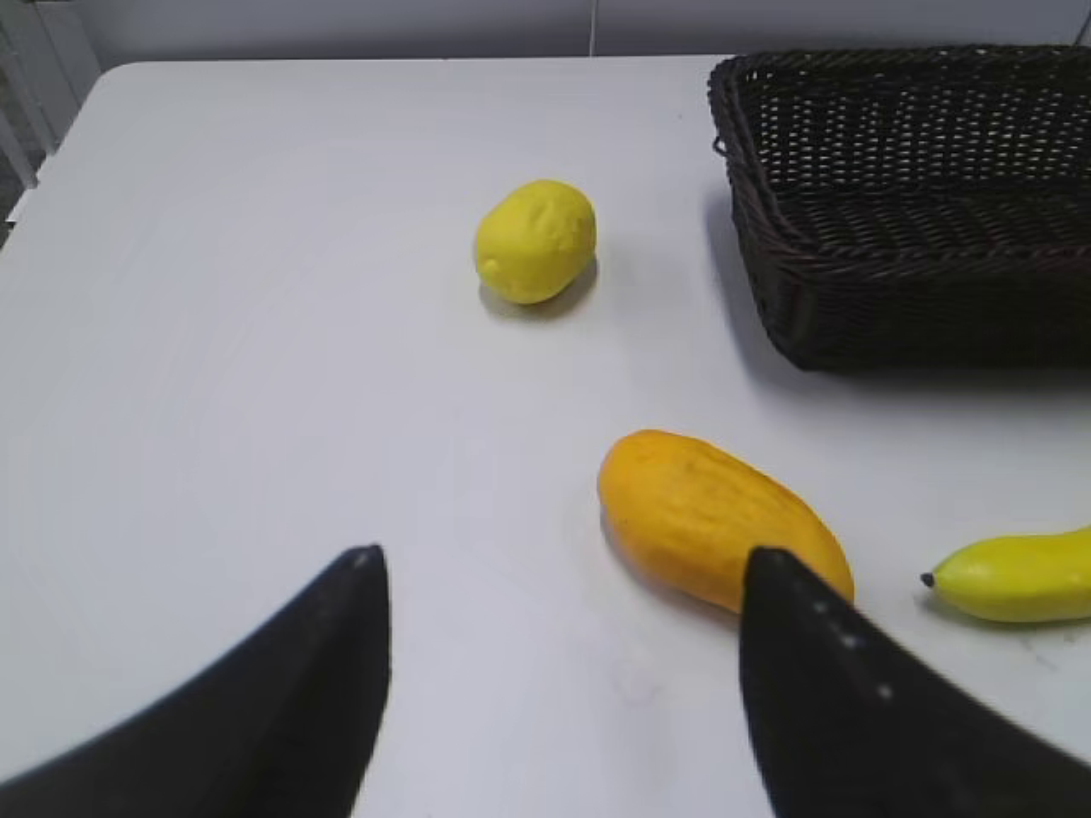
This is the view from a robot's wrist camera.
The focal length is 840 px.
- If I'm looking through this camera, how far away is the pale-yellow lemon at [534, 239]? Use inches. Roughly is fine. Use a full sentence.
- The distance from the camera to the pale-yellow lemon at [534, 239] is 17 in.
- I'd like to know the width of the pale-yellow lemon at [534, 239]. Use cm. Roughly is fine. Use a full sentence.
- A gripper closing on the pale-yellow lemon at [534, 239] needs an opening of about 8 cm.
